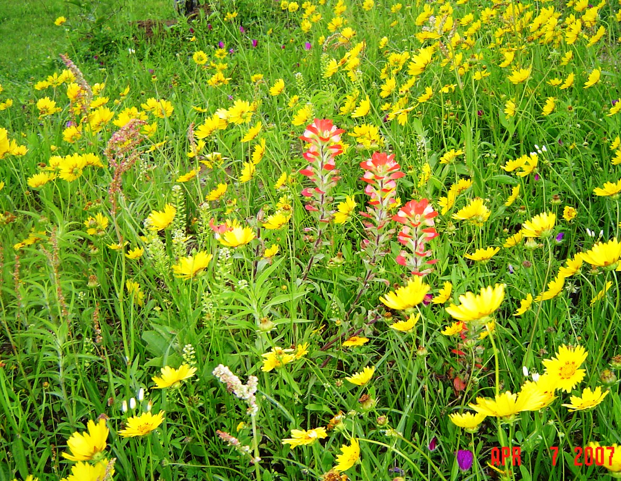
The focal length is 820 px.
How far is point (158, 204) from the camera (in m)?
1.236
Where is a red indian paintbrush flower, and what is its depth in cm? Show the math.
Location: (416, 235)
Edges: (416, 201), (416, 274)
Span in pixels = 274 - 201 = 73 px
Physical span ≈ 7.8 cm
Depth = focal length × physical span / span in pixels = 820 × 7.8 / 73 = 87.6 cm
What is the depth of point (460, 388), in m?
0.843
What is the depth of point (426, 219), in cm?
85.6
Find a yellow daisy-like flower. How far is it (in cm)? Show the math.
Location: (508, 403)
Edges: (471, 407), (541, 399)
Span in pixels = √((541 - 471)² + (407 - 399)²) = 70 px
Physical span ≈ 5.6 cm
Depth = focal length × physical span / span in pixels = 820 × 5.6 / 70 = 65.6 cm
